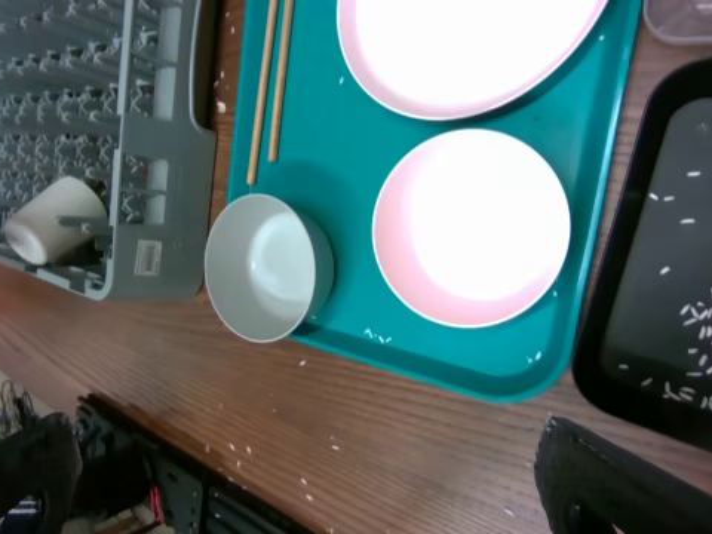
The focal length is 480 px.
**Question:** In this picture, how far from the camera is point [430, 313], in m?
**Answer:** 0.315 m

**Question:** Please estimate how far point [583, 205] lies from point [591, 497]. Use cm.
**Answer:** 25.7 cm

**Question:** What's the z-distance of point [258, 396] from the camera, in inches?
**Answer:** 17.9 in

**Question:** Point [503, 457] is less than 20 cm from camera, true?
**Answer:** no

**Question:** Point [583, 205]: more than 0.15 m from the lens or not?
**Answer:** yes

